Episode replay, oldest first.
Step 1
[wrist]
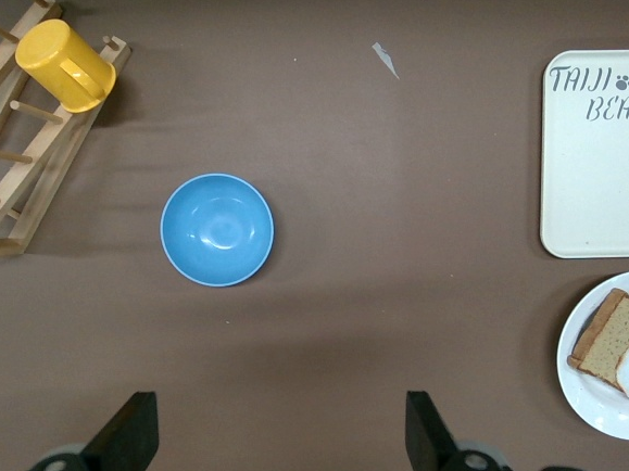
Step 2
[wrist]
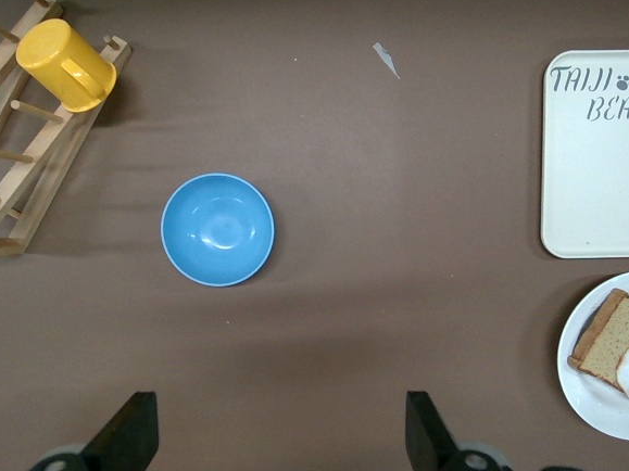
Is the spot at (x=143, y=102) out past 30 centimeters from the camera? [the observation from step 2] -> Yes
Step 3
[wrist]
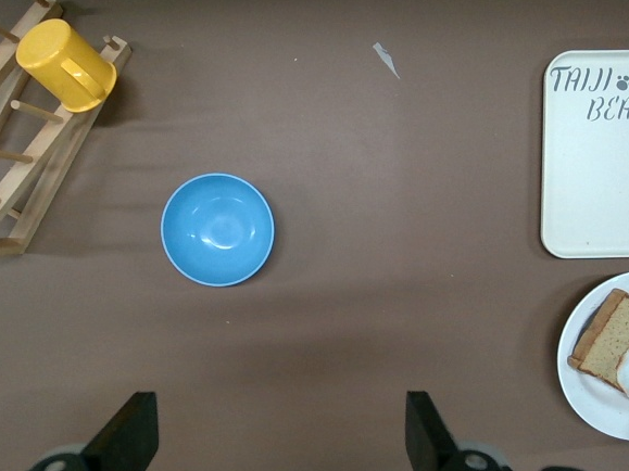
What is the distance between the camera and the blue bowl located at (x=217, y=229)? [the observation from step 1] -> Depth: 53.5 centimeters.
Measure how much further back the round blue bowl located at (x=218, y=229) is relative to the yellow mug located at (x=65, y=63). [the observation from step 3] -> It's 10.9 centimeters farther away.
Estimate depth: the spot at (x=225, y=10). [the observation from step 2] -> It's 53.4 centimeters away.
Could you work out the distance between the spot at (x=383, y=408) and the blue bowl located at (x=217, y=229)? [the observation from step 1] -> Close to 32.4 centimeters.
